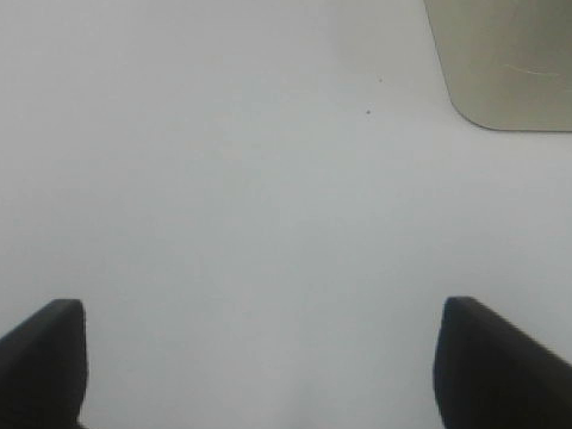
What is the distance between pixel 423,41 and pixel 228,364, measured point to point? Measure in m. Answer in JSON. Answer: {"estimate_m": 0.293}
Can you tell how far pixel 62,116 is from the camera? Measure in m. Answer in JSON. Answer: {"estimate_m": 0.411}
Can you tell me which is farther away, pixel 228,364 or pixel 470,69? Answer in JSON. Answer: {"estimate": "pixel 470,69"}
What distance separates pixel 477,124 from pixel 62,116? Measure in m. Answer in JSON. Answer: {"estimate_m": 0.294}
